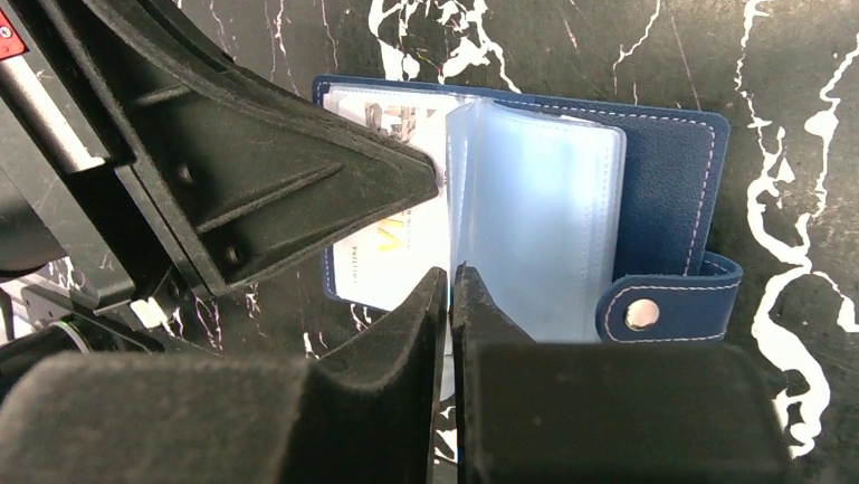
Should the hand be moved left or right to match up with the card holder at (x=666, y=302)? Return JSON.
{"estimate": "right"}
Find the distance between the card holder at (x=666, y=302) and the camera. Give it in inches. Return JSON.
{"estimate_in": 4.7}
